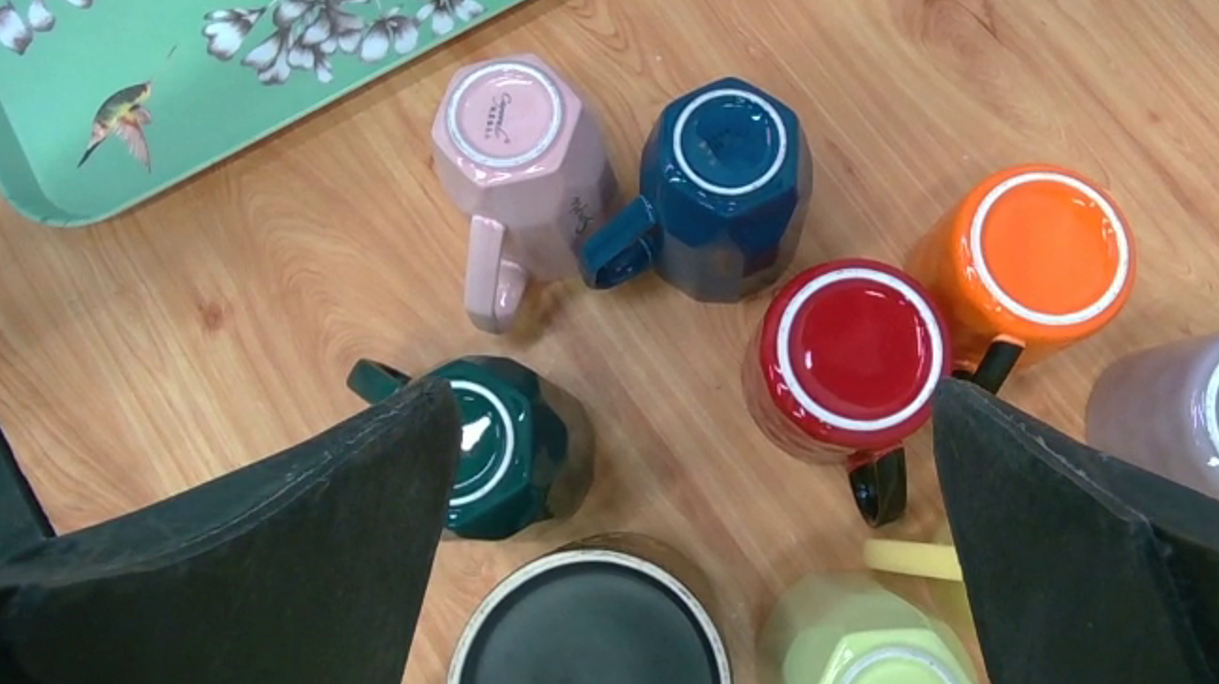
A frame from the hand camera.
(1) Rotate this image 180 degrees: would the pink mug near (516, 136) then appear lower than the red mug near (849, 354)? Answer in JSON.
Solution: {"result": "yes"}
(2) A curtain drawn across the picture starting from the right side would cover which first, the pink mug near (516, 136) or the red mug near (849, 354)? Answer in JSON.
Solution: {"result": "the red mug"}
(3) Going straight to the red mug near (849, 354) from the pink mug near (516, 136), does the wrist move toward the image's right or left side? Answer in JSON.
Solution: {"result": "right"}
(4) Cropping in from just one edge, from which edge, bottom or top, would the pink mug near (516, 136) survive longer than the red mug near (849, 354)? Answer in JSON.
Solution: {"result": "bottom"}
